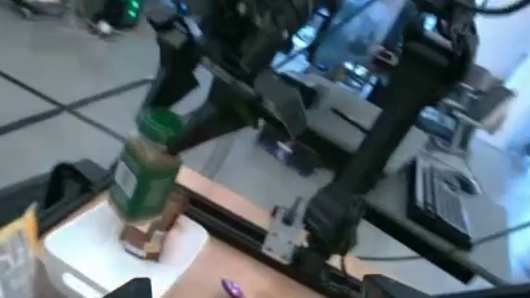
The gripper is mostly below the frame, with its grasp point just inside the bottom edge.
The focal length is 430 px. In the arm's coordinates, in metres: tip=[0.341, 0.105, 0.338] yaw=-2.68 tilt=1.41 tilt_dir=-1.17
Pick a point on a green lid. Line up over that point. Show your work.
Green lid: at (161, 124)
Where the gripper would land: below the picture
Offset right in the picture ≈ -0.035 m
Offset up in the picture ≈ 0.264 m
Picture right, in the arm's axes = (cos(yaw), sin(yaw)) = (cos(-2.68), sin(-2.68)) = (-0.895, -0.445)
Picture up, in the arm's axes = (-sin(yaw), cos(yaw)) = (0.445, -0.895)
Move = offset right · picture right + offset up · picture up = -0.035 · (-0.895, -0.445) + 0.264 · (0.445, -0.895) = (0.149, -0.221) m
New position = tip + move = (0.341, 0.105) + (0.149, -0.221) = (0.490, -0.116) m
Distance to move = √(0.149² + (-0.221)²) = 0.267 m
Lined up to begin with (within 0.02 m)? 0.267 ≥ 0.02, so no
